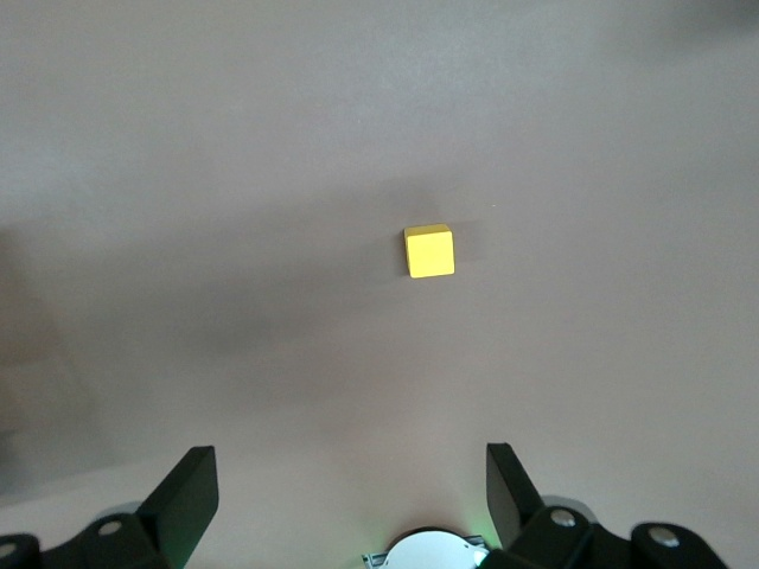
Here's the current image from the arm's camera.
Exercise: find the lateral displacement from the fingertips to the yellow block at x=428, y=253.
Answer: My estimate is 66 mm right.
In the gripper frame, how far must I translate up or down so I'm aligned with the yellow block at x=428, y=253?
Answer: Move 56 mm up.
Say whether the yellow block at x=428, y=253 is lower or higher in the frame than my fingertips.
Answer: In the frame, the yellow block at x=428, y=253 appears higher than the fingertips.
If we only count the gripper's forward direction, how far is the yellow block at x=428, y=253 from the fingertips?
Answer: The yellow block at x=428, y=253: 354 mm.
